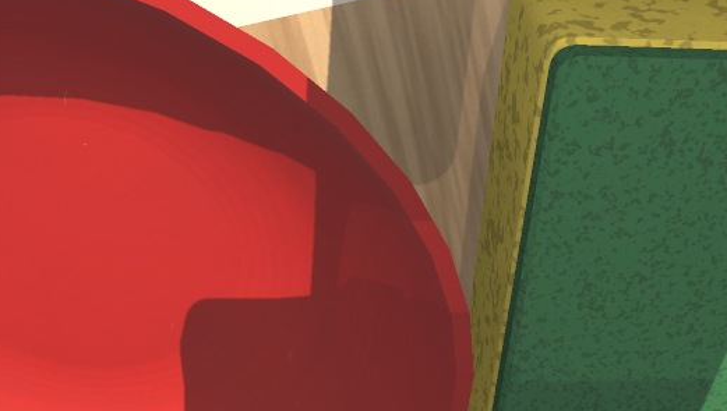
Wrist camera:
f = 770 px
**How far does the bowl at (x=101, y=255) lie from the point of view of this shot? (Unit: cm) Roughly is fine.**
The bowl at (x=101, y=255) sits about 17 centimetres away.

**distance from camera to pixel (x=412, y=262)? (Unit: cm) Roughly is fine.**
I'd say 13 centimetres.

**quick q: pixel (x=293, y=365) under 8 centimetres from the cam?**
No

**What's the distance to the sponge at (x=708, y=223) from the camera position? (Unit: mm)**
Roughly 119 millimetres.

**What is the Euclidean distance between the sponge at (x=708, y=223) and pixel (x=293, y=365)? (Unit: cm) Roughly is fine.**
Around 10 centimetres.

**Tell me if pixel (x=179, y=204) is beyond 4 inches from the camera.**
Yes

